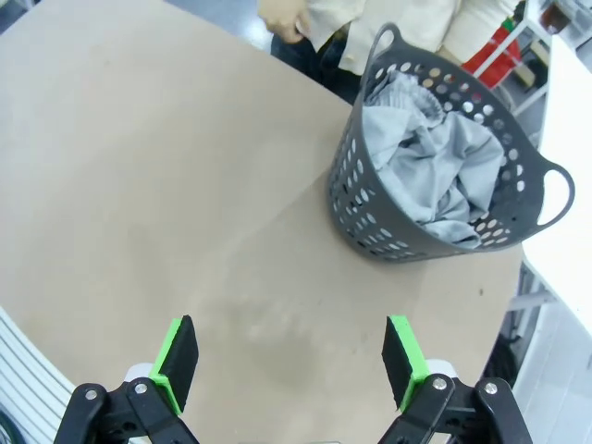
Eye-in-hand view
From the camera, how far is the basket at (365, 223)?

36.5 cm

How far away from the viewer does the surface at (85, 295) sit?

37.7 cm

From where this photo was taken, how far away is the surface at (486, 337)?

48.1 cm

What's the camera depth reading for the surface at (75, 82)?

44.8 cm

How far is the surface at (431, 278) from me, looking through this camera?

48.4 cm

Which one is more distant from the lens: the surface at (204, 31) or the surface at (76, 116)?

the surface at (204, 31)

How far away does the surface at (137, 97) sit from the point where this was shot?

46.3 cm

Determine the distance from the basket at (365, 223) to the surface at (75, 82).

52.4 cm

